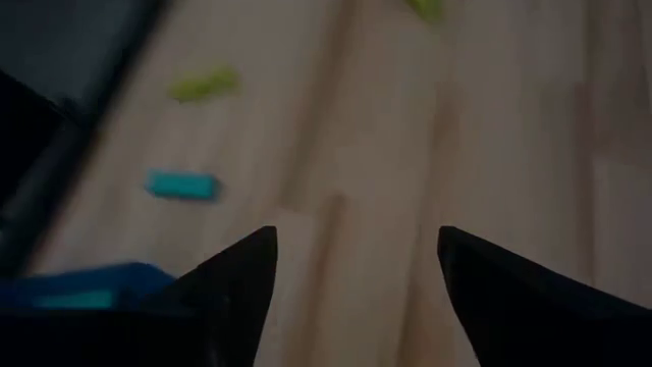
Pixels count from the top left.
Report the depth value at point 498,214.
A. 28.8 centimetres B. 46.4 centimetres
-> A. 28.8 centimetres
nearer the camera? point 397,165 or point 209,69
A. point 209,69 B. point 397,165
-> B. point 397,165
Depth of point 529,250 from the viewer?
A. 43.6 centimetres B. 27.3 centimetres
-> B. 27.3 centimetres
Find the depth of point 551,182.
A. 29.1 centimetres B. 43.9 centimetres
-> A. 29.1 centimetres
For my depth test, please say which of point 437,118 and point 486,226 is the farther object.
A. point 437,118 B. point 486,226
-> A. point 437,118
